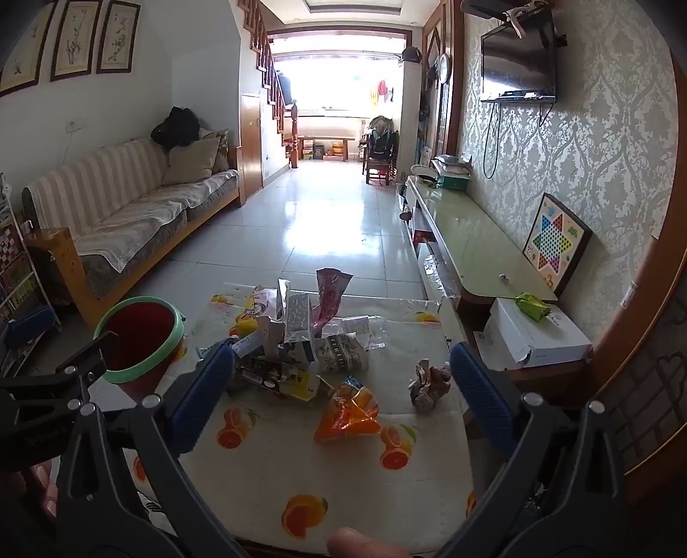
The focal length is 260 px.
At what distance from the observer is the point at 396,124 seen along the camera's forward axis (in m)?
2.946

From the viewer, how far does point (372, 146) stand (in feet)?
9.930

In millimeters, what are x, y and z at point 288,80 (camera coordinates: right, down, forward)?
(-796, -2834, 3172)

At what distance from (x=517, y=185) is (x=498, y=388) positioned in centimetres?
133.9

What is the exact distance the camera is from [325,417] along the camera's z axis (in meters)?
0.333

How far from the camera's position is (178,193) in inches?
60.40

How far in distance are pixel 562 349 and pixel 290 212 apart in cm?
219.6

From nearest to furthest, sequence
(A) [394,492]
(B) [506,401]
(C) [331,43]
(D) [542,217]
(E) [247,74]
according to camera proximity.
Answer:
1. (B) [506,401]
2. (A) [394,492]
3. (D) [542,217]
4. (E) [247,74]
5. (C) [331,43]

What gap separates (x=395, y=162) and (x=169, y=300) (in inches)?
115.29

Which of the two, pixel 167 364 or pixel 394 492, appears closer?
pixel 394 492

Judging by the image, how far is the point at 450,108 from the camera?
1.726 meters

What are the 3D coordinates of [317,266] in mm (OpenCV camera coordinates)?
(-143, -17, 1563)

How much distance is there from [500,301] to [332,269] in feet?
1.746

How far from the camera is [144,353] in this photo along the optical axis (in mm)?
546

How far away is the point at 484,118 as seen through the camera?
4.304 ft

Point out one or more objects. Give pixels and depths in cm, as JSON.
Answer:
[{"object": "paper wad", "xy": [427, 384], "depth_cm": 37.8}, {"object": "orange wrapper", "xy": [349, 414], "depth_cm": 30.9}]

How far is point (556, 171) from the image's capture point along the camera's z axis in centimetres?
72.2

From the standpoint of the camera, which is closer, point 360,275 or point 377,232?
point 360,275
